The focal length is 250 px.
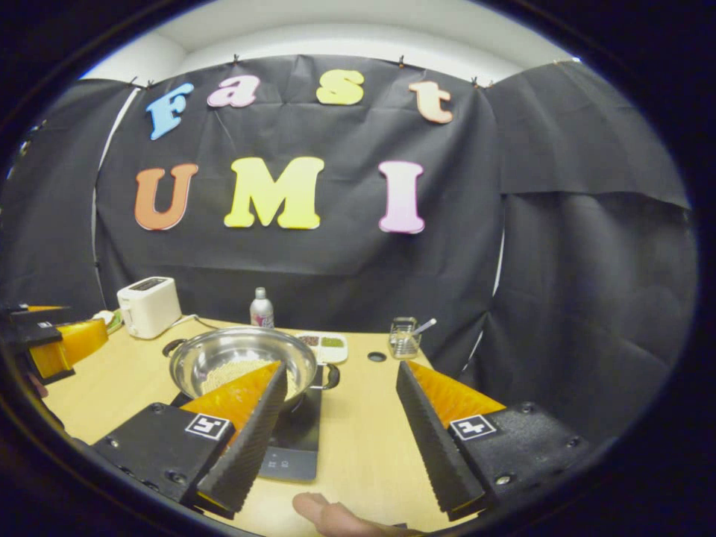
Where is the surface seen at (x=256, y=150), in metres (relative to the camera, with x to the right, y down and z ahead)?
(-0.371, -0.513, 0.743)

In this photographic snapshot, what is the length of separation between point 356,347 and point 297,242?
1.505 ft

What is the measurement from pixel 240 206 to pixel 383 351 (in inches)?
29.09

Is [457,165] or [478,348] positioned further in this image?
[478,348]

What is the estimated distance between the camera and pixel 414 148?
798mm

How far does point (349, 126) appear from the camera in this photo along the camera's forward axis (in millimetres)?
783

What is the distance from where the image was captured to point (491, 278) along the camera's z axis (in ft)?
2.83

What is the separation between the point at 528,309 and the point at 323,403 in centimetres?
74.8

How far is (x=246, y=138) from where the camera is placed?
72.4cm

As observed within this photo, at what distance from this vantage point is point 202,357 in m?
0.36

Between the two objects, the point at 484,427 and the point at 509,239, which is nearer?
the point at 484,427

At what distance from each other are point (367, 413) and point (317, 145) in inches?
37.34

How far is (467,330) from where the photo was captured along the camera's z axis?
3.022ft

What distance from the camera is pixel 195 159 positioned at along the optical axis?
0.69 meters

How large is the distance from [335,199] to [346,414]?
747 mm

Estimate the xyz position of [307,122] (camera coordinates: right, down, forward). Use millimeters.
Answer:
(-181, -647, 753)

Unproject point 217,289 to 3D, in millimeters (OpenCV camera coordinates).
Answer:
(-542, 92, 810)

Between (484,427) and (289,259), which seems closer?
(484,427)

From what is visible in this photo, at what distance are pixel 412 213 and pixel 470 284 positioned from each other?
0.39 meters

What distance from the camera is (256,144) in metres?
0.74

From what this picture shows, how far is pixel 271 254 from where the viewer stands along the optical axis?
32.54 inches

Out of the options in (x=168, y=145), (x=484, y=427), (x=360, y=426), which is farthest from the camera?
(x=168, y=145)

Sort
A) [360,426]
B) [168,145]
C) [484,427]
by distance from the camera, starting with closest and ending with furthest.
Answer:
[484,427]
[360,426]
[168,145]
